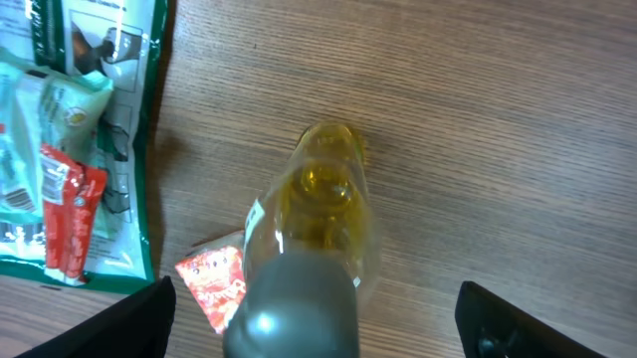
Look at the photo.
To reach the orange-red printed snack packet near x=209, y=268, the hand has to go left.
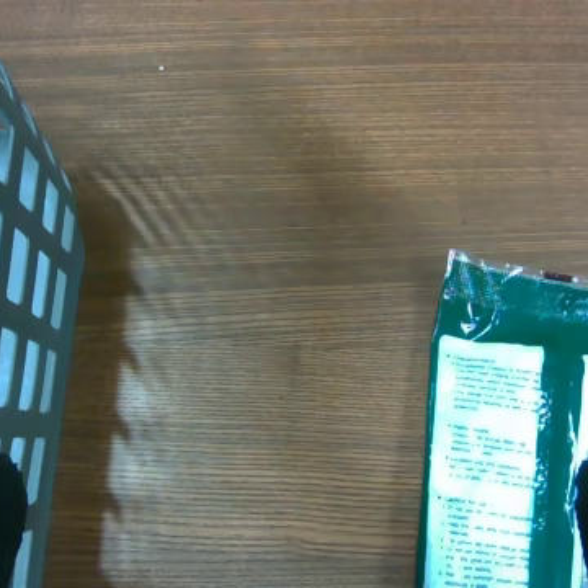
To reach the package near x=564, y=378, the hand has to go right.
